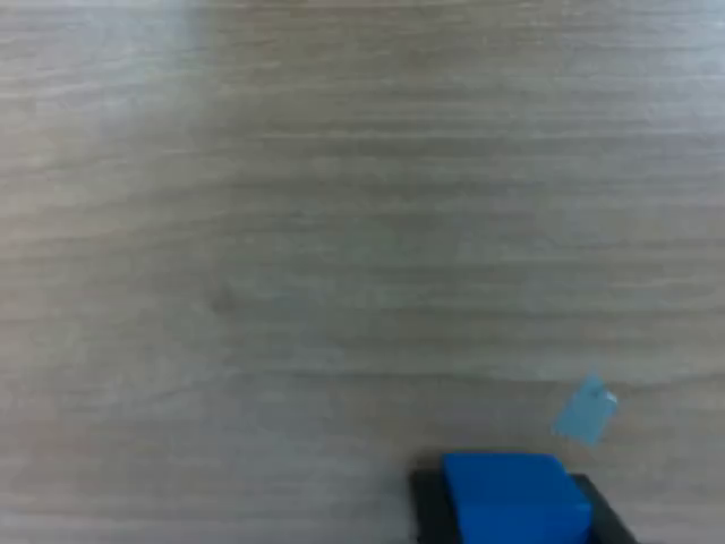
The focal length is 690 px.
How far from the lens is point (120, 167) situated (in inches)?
6.15

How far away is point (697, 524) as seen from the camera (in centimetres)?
16.6

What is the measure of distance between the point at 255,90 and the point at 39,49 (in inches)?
1.88

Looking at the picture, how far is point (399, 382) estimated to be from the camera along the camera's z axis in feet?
0.534

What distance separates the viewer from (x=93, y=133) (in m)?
0.155

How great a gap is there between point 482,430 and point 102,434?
91 mm

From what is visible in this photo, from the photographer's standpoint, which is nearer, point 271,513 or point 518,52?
point 518,52

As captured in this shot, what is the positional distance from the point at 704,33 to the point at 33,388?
17.0 centimetres

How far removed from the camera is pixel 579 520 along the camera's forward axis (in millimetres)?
137

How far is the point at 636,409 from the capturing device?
6.37 inches

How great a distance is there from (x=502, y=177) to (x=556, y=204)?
0.014 metres

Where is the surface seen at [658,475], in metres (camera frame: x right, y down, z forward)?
(0.070, 0.047, 0.164)

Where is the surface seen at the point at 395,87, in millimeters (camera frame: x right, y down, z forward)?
(8, -41, 151)

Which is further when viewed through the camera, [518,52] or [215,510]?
[215,510]

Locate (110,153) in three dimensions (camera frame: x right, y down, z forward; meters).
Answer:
(-0.056, -0.027, 0.156)

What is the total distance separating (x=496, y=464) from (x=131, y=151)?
107mm

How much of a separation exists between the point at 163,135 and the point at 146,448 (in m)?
0.074

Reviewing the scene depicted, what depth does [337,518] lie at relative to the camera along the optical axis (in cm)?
16.9

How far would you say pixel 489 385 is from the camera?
162mm

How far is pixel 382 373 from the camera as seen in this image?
6.40 inches
